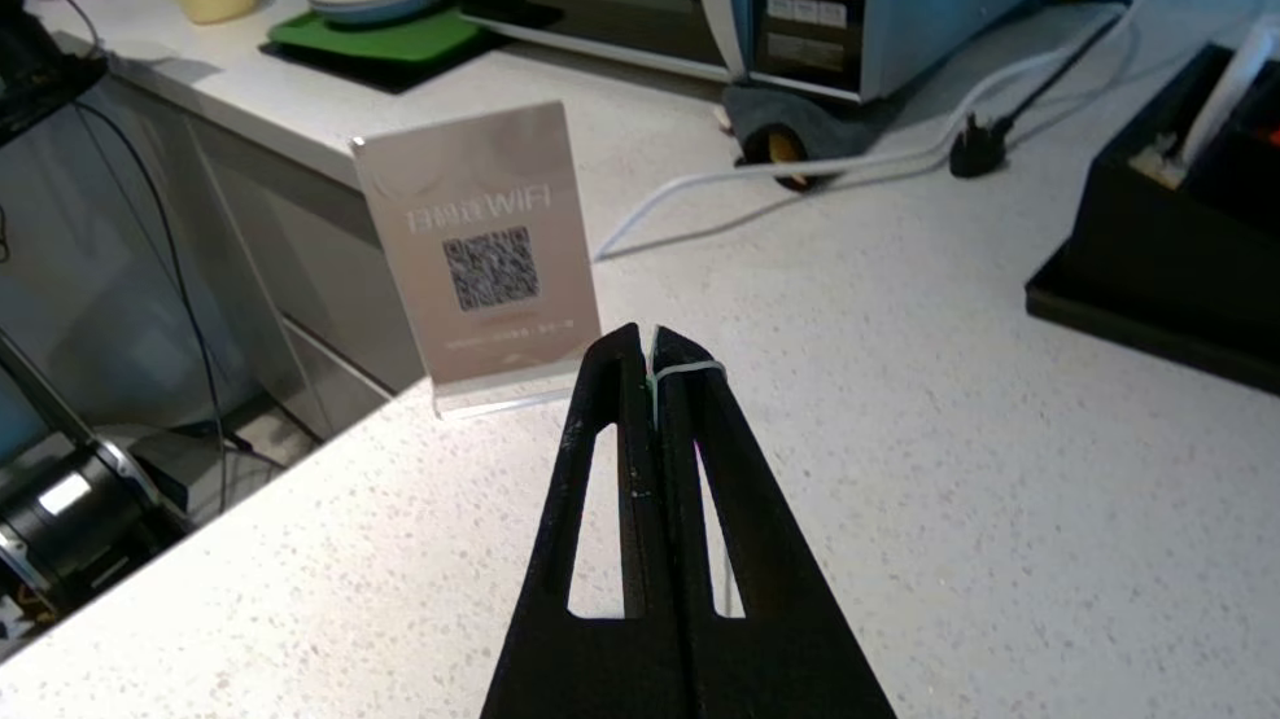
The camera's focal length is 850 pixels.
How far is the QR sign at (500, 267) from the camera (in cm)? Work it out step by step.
Physical size ≈ 4.2 cm
Edge pixels: (450, 277), (534, 261)
Size in the image = √((534 − 450)² + (277 − 261)²) = 86 px
Depth = focal length × physical size ÷ size in the image = 850 × 4.2 ÷ 86 = 41.5 cm
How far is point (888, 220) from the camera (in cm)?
52.8
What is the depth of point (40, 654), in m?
0.372
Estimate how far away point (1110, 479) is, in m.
0.364
